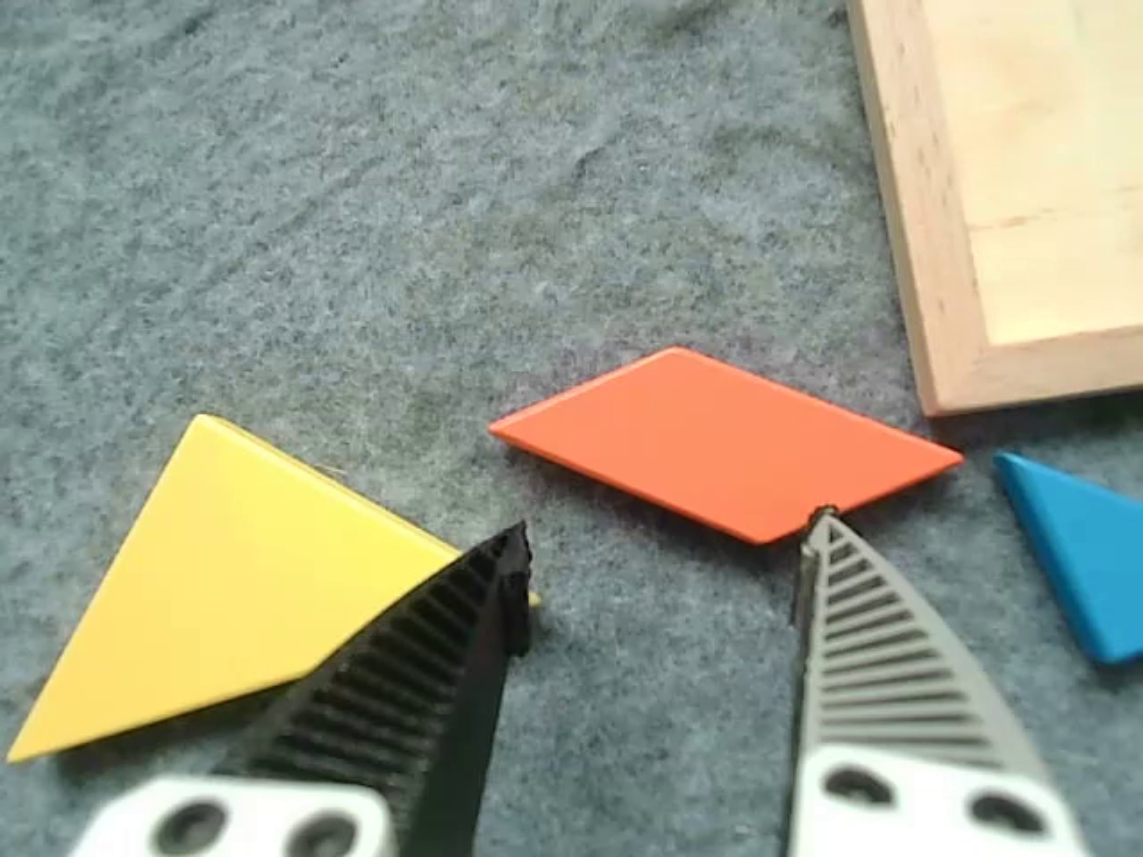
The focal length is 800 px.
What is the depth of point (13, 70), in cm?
16.1
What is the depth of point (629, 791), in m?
0.13
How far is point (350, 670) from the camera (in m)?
0.09
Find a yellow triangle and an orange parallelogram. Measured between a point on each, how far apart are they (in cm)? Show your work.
Yellow triangle: at (222, 579), depth ≈ 13.4 cm
Orange parallelogram: at (724, 443), depth ≈ 12.8 cm
Offset in the image plane ≈ 8.5 cm
Depth offset = 13.4 − 12.8 = 0.6 cm
Straight-line distance = √(offset in the image plane² + depth offset²) = √(8.5² + 0.6²) = 8.5 cm
